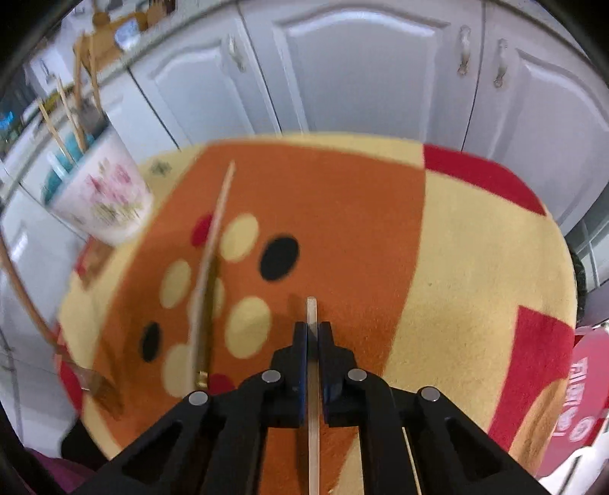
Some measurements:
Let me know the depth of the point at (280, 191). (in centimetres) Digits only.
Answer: 19.5
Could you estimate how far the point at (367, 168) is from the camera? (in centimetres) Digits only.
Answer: 18.8
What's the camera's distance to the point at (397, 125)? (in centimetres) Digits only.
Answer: 41.1
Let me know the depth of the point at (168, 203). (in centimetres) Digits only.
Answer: 23.0
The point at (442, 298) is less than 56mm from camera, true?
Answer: no
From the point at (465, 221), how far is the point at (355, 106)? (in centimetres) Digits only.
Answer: 40.8
